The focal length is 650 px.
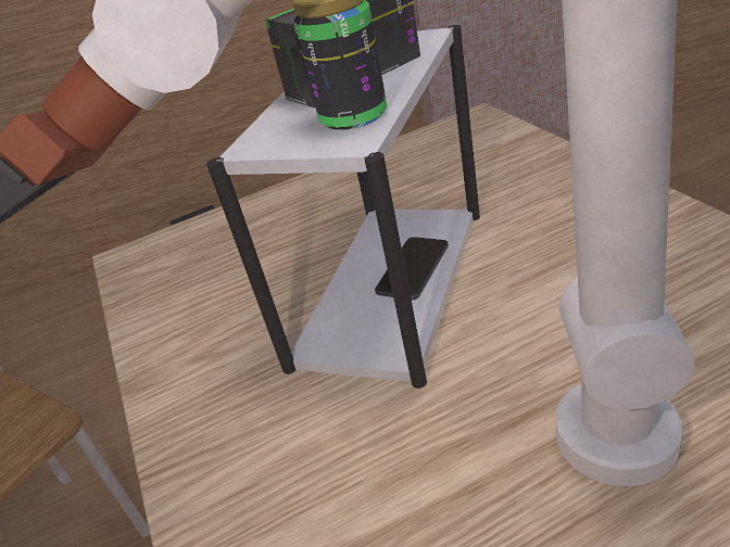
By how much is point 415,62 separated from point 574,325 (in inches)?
15.85

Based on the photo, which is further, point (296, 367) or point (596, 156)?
point (296, 367)

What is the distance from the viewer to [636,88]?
16.96 inches

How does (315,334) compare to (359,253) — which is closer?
(315,334)

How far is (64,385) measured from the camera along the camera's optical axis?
2.33 meters

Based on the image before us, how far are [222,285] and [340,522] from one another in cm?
50.5

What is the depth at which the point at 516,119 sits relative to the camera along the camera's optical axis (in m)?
1.35

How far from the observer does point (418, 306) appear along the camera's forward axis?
902 millimetres

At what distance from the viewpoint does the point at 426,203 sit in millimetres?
1151

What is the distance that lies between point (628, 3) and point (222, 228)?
0.93 meters

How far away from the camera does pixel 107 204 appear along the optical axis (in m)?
2.76

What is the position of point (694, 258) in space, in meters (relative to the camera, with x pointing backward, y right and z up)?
(-0.899, 0.450, 0.020)

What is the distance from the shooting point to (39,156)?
476mm

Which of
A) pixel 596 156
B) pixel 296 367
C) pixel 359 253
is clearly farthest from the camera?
pixel 359 253

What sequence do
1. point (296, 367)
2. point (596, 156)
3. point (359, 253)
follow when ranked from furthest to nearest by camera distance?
1. point (359, 253)
2. point (296, 367)
3. point (596, 156)

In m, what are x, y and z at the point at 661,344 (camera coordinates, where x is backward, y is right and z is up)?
(-0.544, 0.245, -0.059)

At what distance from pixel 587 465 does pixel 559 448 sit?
0.04 meters

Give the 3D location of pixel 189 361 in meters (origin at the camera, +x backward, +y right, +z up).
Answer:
(-0.924, -0.252, -0.127)

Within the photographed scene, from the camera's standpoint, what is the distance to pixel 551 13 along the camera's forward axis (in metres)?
1.88

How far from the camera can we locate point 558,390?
2.489 ft

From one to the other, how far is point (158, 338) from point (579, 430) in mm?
624

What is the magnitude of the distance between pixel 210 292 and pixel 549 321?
0.53 meters
